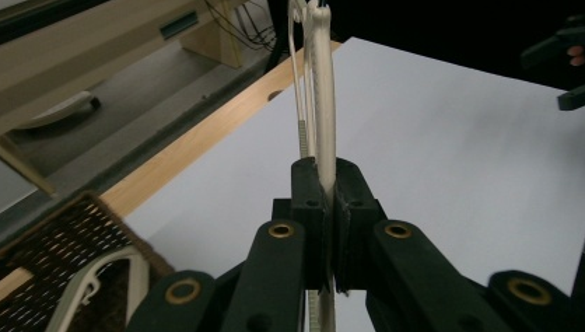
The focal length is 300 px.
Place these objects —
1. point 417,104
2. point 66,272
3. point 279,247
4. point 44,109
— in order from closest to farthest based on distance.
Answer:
point 279,247
point 66,272
point 417,104
point 44,109

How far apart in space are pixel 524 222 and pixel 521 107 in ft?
0.755

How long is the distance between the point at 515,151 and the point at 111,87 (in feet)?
6.826

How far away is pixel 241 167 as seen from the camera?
48.3cm

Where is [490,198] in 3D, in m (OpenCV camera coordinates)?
(0.260, 0.042, 0.397)

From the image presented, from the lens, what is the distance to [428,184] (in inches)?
16.65

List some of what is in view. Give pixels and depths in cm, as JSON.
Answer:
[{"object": "basket", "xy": [63, 241], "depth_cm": 32.4}]

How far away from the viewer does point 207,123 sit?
23.24 inches

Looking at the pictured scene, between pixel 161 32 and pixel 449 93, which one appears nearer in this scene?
pixel 449 93

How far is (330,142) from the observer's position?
0.293 ft

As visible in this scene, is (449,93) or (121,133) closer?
(449,93)

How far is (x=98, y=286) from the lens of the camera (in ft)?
1.117

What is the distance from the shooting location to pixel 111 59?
51.45 inches

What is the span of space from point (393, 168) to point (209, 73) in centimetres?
163.2

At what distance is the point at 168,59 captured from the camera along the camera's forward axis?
200.4 centimetres

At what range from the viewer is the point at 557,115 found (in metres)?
0.477

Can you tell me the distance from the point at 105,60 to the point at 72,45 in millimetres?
131

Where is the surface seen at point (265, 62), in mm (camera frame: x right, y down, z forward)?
(-165, -627, 1836)
